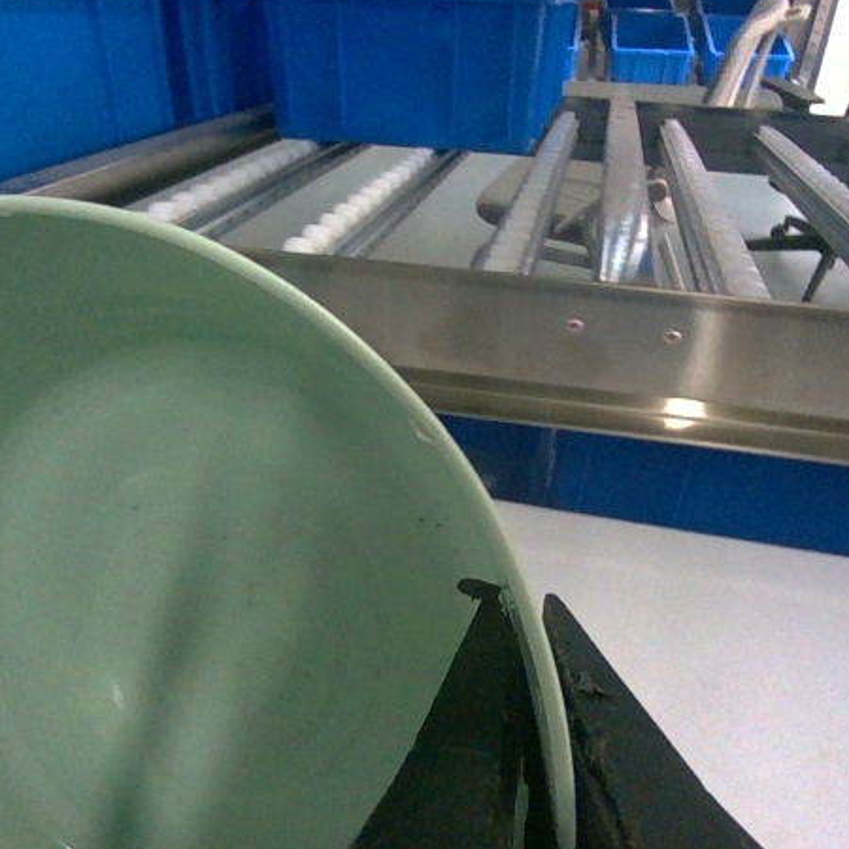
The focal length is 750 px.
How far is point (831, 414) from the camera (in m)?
0.46
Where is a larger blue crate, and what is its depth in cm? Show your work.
Pixel: (461, 42)
Edge pixels: (273, 60), (561, 71)
Size in the image = sqrt((561 - 273)**2 + (71 - 60)**2) = 288 px
Physical size ~ 34.9 cm
Depth = focal length * physical size / size in the image = 750 * 34.9 / 288 = 90.9 cm
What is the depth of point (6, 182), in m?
0.63
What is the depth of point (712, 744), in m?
0.42
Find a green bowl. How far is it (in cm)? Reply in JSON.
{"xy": [159, 532], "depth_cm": 12.4}
